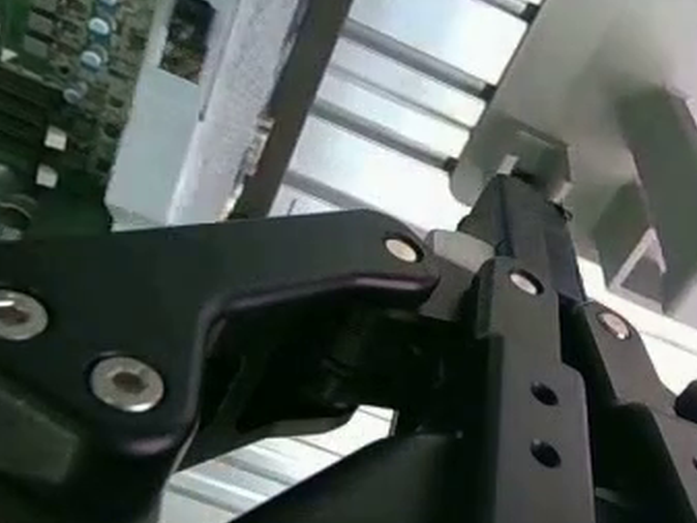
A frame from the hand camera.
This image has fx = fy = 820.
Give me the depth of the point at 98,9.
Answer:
I'd say 35.0 centimeters.
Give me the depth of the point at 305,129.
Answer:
I'd say 38.4 centimeters.
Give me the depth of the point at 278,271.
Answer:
I'd say 10.1 centimeters.
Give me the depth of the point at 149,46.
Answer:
I'd say 19.5 centimeters.
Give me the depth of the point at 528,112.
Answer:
I'd say 35.6 centimeters.
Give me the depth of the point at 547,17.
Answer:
I'd say 33.4 centimeters.
